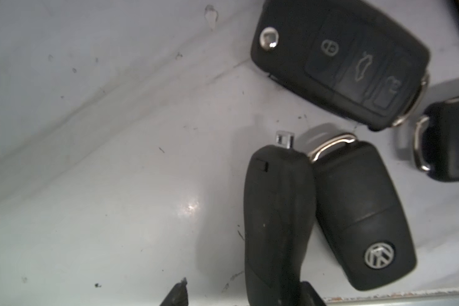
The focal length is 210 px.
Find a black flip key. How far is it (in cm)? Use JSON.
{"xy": [362, 211], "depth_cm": 8.5}
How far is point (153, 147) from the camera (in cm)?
9.5
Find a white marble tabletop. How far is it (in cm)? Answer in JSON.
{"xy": [76, 179], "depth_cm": 9.9}
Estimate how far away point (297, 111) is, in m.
0.090
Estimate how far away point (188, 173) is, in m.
0.098
